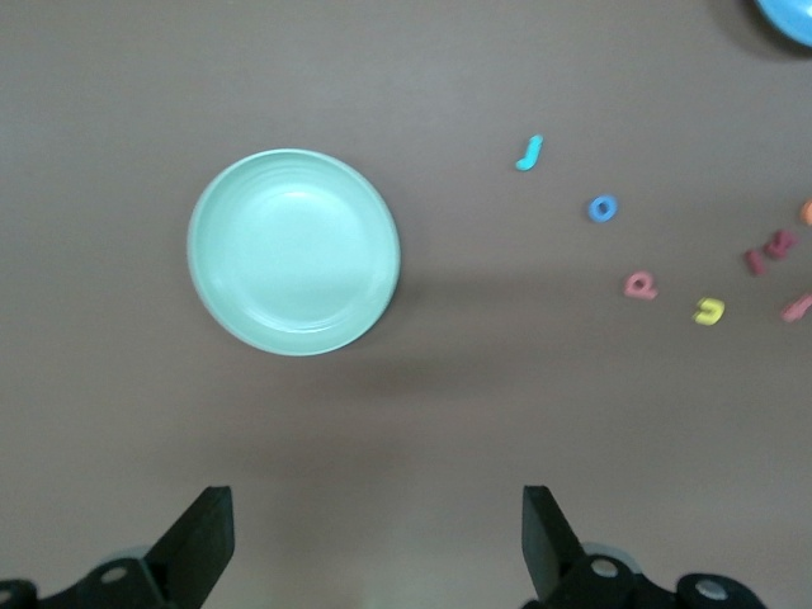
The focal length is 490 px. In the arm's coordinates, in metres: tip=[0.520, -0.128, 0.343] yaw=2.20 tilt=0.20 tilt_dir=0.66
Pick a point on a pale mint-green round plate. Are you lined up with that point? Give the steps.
Pale mint-green round plate: at (294, 253)
Spot straight below the gripper: (396, 279)
Gap right in the image: about -0.099 m
Gap up in the image: about 0.024 m
Image right, in the arm's axes = (cos(yaw), sin(yaw)) = (cos(2.20), sin(2.20)) = (-0.589, 0.808)
Image up, in the arm's axes = (-sin(yaw), cos(yaw)) = (-0.808, -0.589)
Move = gap right * image right + gap up * image up = -0.099 * (-0.589, 0.808) + 0.024 * (-0.808, -0.589) = (0.039, -0.094) m
Goal = tip + move = (0.520, -0.128) + (0.039, -0.094) = (0.559, -0.222) m
Distance to move = sqrt(0.039^2 + (-0.094)^2) = 0.102 m
Lined up (within 0.02 m)? 0.102 >= 0.02, so no
